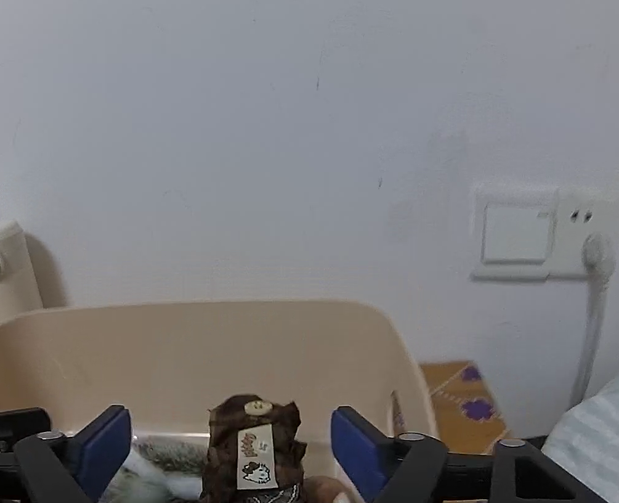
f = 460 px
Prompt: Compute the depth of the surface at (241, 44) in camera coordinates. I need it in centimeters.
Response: 35.7

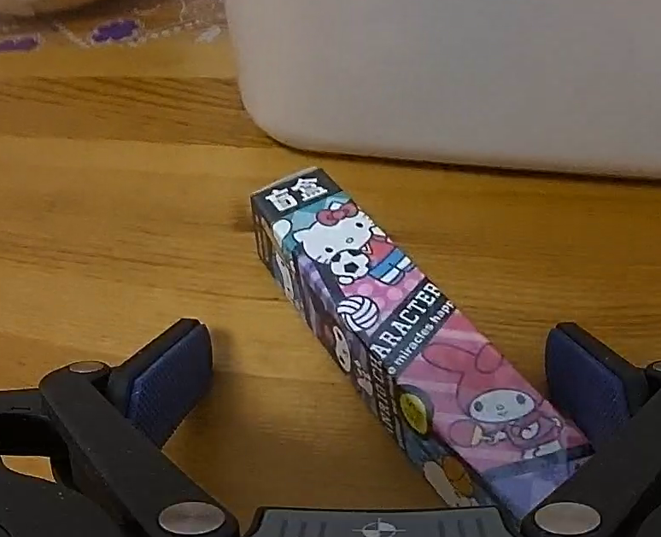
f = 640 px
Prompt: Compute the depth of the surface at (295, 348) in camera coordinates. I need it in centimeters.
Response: 17.1

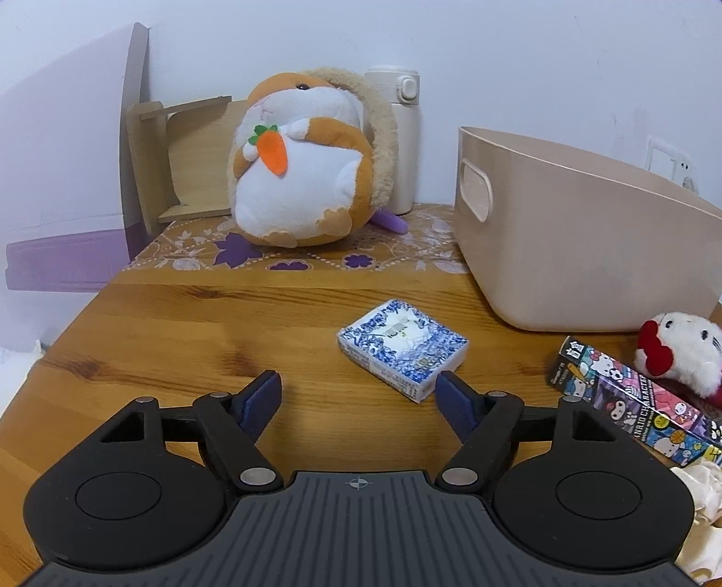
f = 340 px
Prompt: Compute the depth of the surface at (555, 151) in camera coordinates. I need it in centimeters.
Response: 31.4

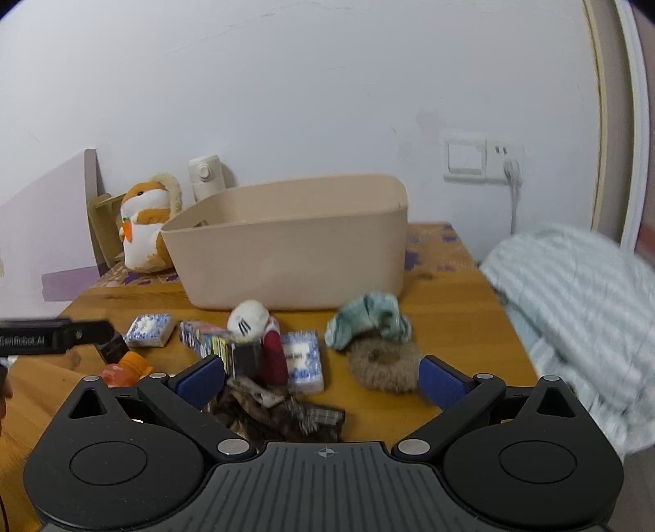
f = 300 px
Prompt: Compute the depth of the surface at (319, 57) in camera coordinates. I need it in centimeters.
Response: 43.3

